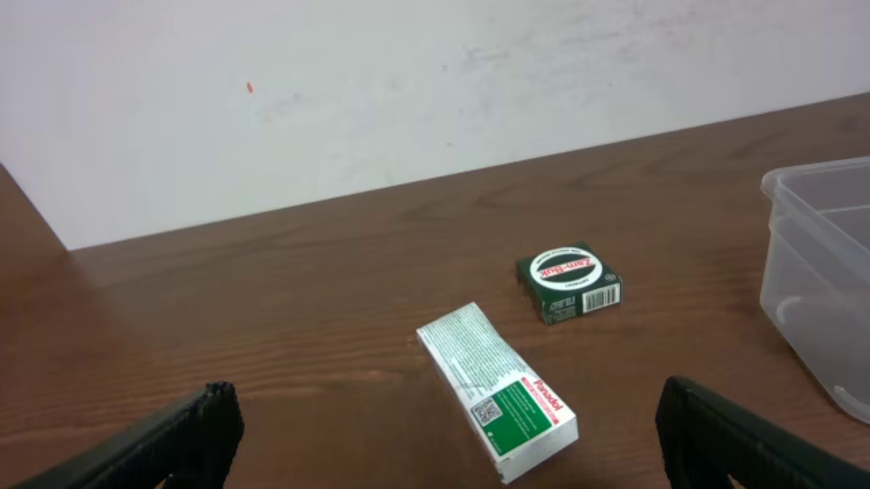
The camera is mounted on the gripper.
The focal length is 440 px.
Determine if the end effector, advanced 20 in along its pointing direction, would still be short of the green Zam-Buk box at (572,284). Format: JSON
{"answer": false}

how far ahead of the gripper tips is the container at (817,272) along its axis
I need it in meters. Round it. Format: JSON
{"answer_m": 0.14}

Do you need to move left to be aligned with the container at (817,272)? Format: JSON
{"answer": false}

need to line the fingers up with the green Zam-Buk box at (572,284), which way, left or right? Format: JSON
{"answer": "right"}

